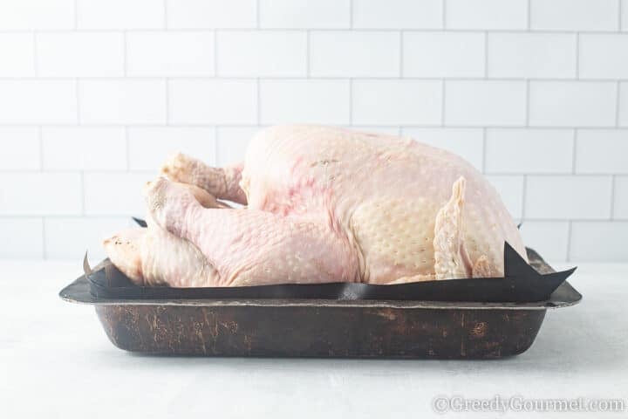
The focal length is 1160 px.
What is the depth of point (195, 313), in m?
0.921
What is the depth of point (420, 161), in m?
0.983
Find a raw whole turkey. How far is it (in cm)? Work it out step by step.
Pixel: (317, 216)
Edge pixels: (104, 243), (505, 209)
Span in the image = √((505 − 104)² + (243 − 209)²) = 402 px
True span ≈ 33.6 cm
Depth = focal length × true span ÷ span in the image = 1160 × 33.6 ÷ 402 = 97.0 cm
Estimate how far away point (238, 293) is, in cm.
92.3
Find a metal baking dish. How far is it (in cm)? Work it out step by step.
Pixel: (324, 326)
Edge pixels: (59, 294), (576, 301)
Span in the image = √((576 − 59)² + (301 − 294)²) = 517 px
True span ≈ 41.2 cm
Depth = focal length × true span ÷ span in the image = 1160 × 41.2 ÷ 517 = 92.4 cm
